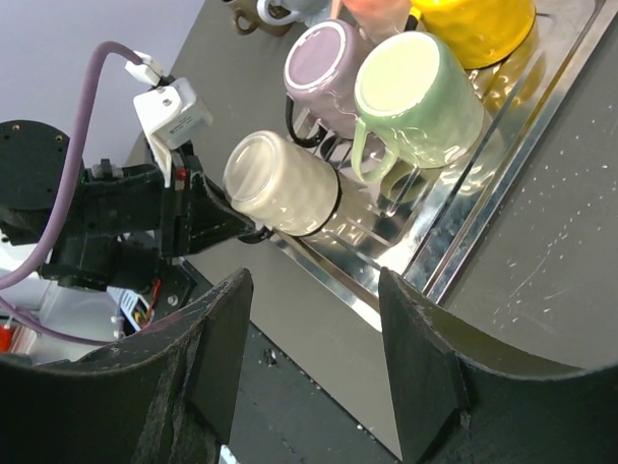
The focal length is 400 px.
fingertips → the black handle at <315, 138> (meters): 0.316
the tray at <417, 224> axial distance ahead of gripper (meters): 0.149
lateral move to align with the tray at <417, 224> (meters): 0.087 right
